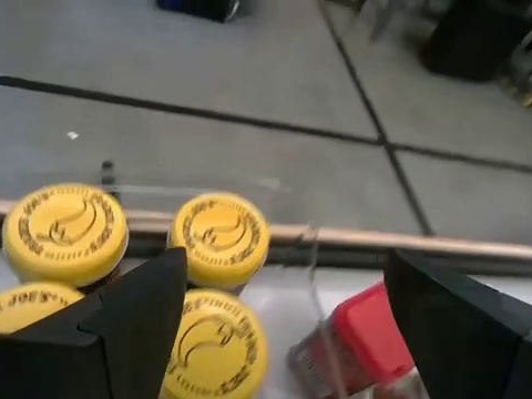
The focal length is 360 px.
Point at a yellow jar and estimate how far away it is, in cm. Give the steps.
Position in the image: (221, 227)
Opposite edges: (183, 205), (253, 274)
Span in the image = sqrt((253 - 183)**2 + (274 - 205)**2) = 98 px
Actual span ~ 4.9 cm
Depth = focal length * actual span / span in the image = 360 * 4.9 / 98 = 18.0 cm
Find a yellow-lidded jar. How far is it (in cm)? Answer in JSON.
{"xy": [65, 225], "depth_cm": 15.4}
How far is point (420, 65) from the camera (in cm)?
301.8
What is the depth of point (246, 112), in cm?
191.8
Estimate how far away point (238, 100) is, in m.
1.974
